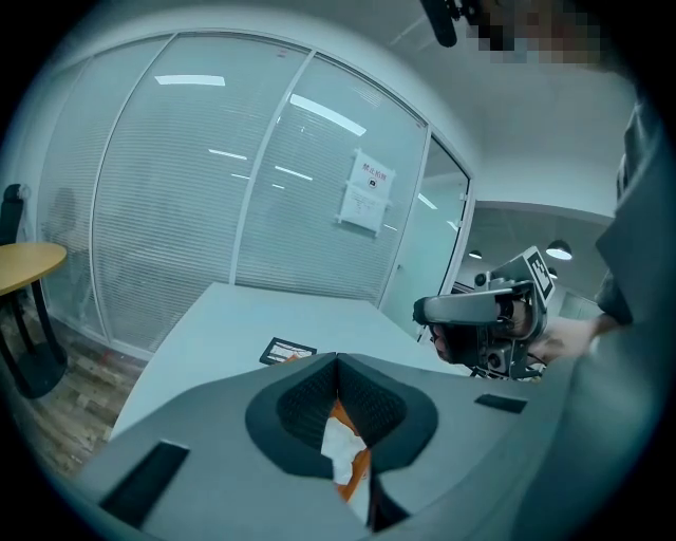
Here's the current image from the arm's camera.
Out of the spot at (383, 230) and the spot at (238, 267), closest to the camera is the spot at (238, 267).
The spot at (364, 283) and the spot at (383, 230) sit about 411 millimetres from each other.
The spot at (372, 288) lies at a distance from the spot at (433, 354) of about 656 millimetres.
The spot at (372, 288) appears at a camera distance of 1207 millimetres.
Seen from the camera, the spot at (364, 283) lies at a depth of 1166 millimetres.
